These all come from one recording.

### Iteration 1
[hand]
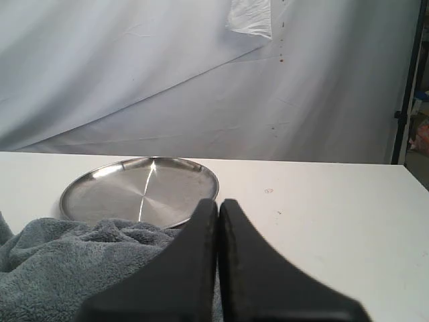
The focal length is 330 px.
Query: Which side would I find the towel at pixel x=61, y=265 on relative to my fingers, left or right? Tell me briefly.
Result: Should be left.

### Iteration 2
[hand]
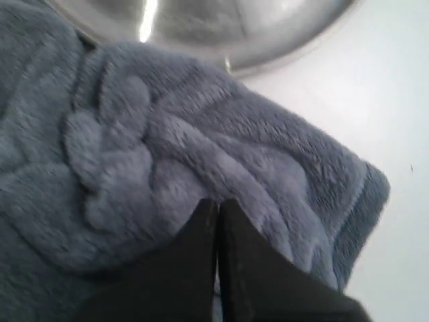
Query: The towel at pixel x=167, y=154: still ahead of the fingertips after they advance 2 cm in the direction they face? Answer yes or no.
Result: Yes
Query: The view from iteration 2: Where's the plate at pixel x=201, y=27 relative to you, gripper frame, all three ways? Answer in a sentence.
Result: Travel 0.8 cm left, 7.1 cm up and 13.0 cm forward.

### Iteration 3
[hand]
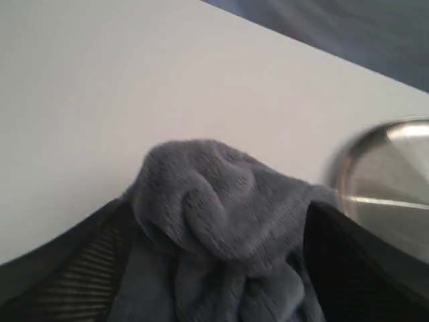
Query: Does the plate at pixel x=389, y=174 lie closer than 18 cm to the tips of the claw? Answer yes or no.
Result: No

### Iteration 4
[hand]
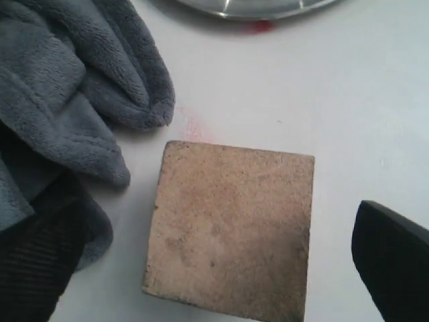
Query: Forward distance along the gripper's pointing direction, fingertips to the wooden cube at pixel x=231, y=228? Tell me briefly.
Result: Close to 3.0 cm.
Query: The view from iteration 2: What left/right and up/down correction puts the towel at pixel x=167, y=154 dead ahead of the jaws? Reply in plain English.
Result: Needs 2.5 cm left and 1.0 cm up to point at the towel at pixel x=167, y=154.
